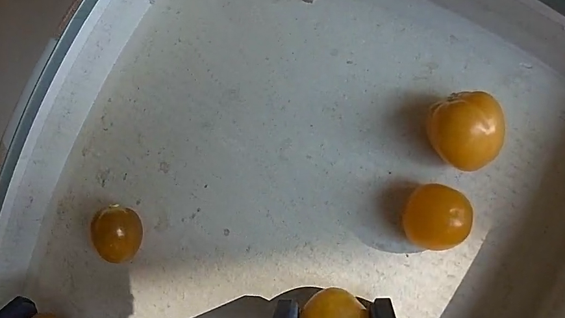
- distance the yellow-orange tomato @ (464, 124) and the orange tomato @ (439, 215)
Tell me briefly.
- The distance of the yellow-orange tomato @ (464, 124) from the orange tomato @ (439, 215) is about 0.027m.
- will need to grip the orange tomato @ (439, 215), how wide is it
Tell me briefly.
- The breadth of the orange tomato @ (439, 215) is about 0.020m.
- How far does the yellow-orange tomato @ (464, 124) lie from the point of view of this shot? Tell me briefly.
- The estimated depth of the yellow-orange tomato @ (464, 124) from the camera is 0.107m.
